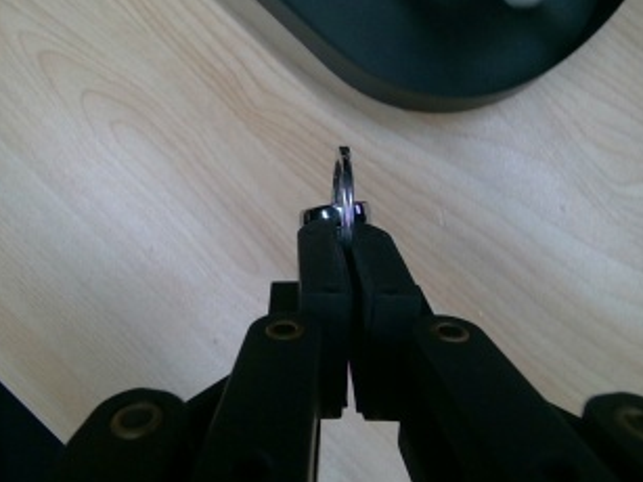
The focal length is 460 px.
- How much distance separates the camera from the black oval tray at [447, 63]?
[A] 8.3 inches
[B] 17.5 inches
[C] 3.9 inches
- [A]
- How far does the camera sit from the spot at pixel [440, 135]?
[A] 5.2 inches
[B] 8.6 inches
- [B]
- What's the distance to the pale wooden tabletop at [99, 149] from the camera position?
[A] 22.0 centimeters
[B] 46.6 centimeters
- [A]
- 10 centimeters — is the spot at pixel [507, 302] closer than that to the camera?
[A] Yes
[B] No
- [B]
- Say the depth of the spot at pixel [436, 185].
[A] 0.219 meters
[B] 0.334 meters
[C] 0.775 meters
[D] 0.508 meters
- [A]
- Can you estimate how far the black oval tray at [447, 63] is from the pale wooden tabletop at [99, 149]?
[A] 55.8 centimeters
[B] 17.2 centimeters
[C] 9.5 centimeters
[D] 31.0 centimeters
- [B]
